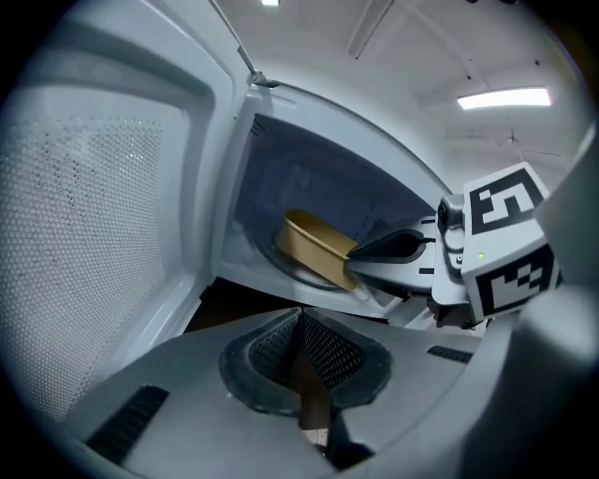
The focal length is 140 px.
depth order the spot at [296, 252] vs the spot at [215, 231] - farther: The spot at [296, 252].
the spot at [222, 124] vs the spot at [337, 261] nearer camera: The spot at [222, 124].
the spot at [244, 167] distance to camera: 13.4 cm.
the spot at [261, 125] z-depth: 11.6 cm.
